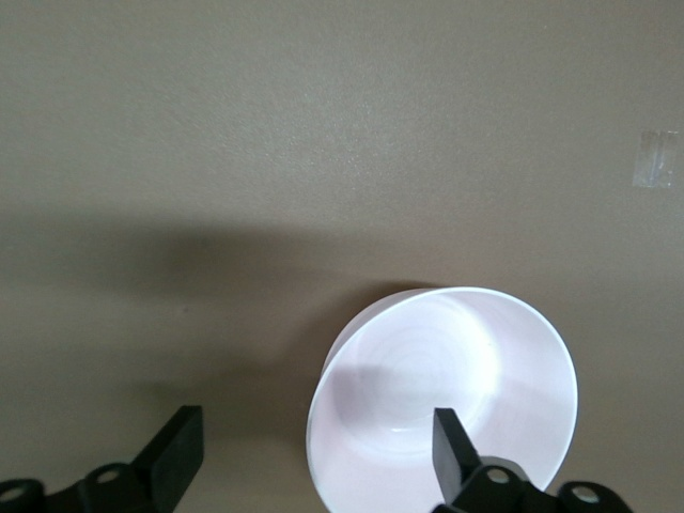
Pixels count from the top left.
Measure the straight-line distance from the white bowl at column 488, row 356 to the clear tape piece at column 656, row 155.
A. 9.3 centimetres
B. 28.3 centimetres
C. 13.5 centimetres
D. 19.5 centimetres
C
